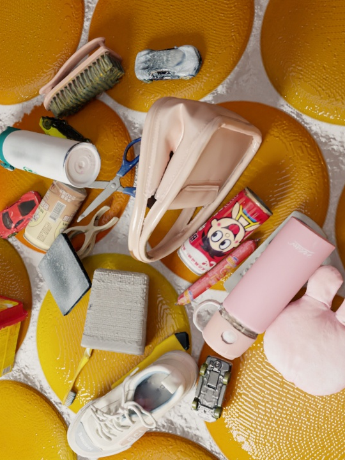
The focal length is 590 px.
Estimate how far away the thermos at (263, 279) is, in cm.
76.1
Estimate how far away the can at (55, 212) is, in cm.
95.0
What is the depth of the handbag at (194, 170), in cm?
79.0
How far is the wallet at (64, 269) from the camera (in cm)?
92.5
